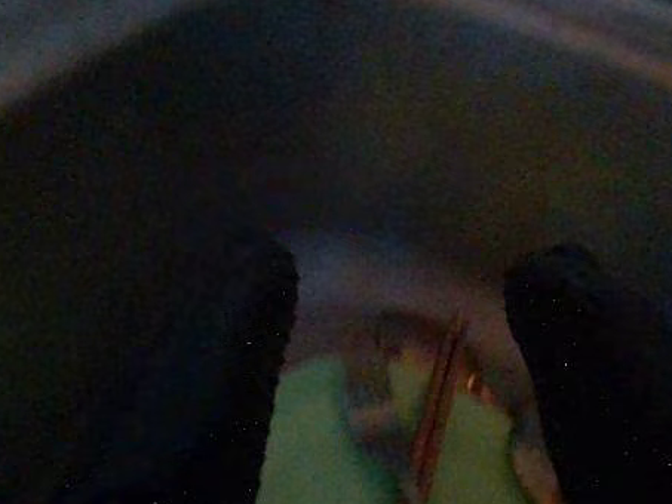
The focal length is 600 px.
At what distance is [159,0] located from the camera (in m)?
0.185

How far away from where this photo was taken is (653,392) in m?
0.063

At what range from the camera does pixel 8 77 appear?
5.78 inches

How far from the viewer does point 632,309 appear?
0.244 feet

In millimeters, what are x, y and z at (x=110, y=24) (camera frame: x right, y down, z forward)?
(-65, -66, 171)

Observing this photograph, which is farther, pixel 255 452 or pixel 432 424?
pixel 432 424

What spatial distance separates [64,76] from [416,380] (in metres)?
0.216

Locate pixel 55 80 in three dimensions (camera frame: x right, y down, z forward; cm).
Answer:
(-7.3, -4.5, 15.5)

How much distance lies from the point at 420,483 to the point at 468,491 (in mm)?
22

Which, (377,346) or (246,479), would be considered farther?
(377,346)

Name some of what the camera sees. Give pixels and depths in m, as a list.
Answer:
- green plate (333, 494): 0.258 m

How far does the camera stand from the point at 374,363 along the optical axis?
11.98 inches

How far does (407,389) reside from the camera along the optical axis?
0.299 metres

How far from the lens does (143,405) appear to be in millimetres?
63

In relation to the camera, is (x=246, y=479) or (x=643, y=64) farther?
(x=643, y=64)

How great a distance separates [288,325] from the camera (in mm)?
97

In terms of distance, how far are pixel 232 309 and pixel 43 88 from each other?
11.0 centimetres

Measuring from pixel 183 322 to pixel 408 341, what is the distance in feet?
0.828
